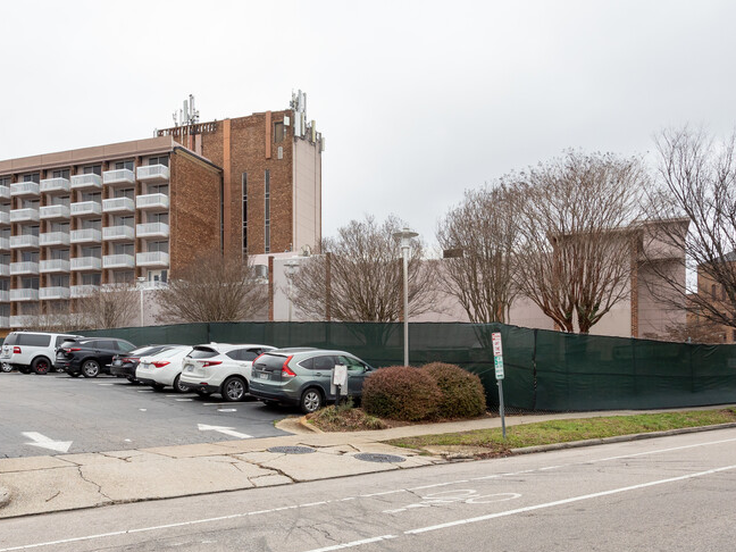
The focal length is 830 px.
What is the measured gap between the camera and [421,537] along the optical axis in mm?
7913

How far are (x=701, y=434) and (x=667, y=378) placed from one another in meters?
6.13

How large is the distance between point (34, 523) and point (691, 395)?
23.0 meters

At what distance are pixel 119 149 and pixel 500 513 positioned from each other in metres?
73.5

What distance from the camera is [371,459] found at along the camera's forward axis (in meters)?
14.3

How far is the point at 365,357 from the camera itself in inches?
958

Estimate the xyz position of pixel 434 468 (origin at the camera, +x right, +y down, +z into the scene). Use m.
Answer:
(1.08, 3.13, 13.69)

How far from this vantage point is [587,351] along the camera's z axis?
2330 centimetres

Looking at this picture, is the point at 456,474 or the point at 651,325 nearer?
the point at 456,474

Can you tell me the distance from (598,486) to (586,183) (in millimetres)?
23713

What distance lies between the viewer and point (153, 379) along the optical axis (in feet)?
80.9

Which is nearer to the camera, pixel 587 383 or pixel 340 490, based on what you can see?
pixel 340 490

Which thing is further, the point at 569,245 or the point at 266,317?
the point at 266,317

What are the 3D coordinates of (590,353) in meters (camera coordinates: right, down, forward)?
(6.20, 2.16, 23.37)

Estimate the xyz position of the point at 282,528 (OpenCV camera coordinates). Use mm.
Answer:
(-866, 2537, 8463)

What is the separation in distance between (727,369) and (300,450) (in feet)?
65.3

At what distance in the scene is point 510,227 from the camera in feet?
116

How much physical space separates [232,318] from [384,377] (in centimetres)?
3218

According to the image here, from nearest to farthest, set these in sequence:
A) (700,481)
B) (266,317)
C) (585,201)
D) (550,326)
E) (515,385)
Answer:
(700,481) → (515,385) → (585,201) → (550,326) → (266,317)

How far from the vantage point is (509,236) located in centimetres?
3562

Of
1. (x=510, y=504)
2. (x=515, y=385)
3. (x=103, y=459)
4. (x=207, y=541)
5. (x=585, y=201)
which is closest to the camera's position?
(x=207, y=541)

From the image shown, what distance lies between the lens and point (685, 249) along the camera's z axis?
92.6 feet

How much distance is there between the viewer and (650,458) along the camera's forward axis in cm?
1461
